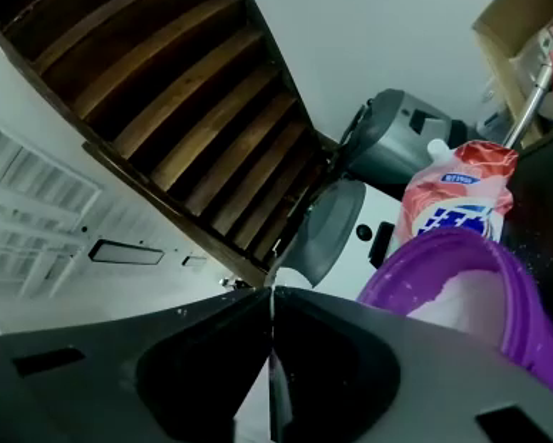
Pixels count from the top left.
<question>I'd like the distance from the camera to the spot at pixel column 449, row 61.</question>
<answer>0.72m</answer>
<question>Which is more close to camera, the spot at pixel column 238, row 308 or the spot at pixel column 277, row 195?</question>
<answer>the spot at pixel column 238, row 308</answer>
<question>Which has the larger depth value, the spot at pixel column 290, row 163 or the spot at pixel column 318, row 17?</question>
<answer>the spot at pixel column 290, row 163</answer>
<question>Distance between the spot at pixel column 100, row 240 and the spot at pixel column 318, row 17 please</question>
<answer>2.30m</answer>
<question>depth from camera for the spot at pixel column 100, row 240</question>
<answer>1.54m</answer>
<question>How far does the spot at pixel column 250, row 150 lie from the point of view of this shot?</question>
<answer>1.42m</answer>
